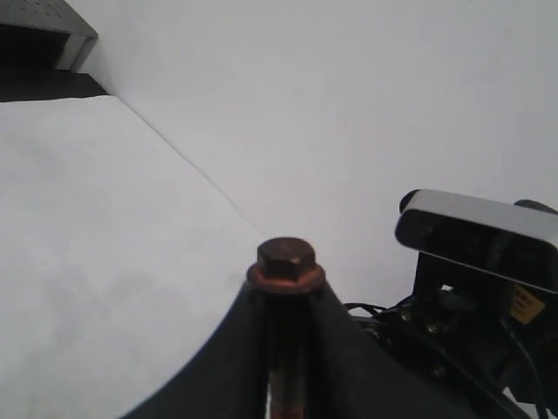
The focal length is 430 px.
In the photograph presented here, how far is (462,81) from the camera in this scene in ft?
1.874

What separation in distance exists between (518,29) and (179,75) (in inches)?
18.96

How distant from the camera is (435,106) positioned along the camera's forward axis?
58.8cm

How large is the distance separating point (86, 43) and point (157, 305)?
46.9 cm

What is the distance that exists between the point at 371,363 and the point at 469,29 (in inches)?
22.80

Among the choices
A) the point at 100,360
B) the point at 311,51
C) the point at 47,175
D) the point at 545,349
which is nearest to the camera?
the point at 545,349

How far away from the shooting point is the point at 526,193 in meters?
0.582

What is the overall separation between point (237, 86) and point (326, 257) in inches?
11.95

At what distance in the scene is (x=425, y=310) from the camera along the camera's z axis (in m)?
0.213

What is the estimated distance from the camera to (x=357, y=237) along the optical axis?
669 millimetres

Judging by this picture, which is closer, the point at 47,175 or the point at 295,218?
the point at 47,175

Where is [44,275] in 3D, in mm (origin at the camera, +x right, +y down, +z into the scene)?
(-223, 80, 411)

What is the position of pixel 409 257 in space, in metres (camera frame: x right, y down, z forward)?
(0.195, 0.101, 0.650)

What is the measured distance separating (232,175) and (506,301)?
0.534 meters

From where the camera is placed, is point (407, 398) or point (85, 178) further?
point (85, 178)

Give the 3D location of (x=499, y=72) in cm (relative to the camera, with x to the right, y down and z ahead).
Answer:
(28.0, -15.1, 55.5)

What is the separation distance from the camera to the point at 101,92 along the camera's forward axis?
724mm

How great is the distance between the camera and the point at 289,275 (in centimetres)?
10.4

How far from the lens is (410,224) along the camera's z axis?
22.8cm

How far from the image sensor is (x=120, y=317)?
435 mm

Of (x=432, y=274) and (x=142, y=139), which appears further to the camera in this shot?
(x=142, y=139)

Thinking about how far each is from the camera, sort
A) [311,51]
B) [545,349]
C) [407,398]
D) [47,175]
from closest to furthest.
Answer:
[407,398]
[545,349]
[47,175]
[311,51]

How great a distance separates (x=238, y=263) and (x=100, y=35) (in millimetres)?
439
